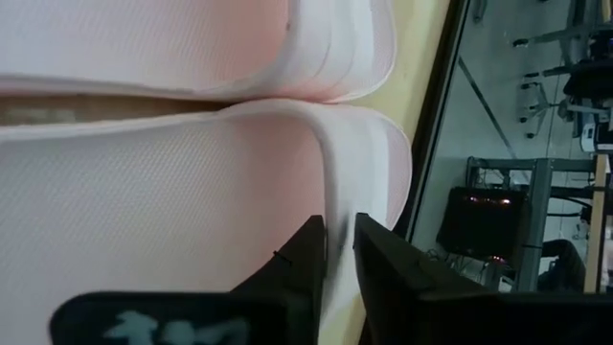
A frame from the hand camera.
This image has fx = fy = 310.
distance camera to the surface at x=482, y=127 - 269 cm
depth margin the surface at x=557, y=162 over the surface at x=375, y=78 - 194 cm
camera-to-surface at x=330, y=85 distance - 13 cm
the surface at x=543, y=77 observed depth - 338 cm
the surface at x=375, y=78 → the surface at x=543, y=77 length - 424 cm
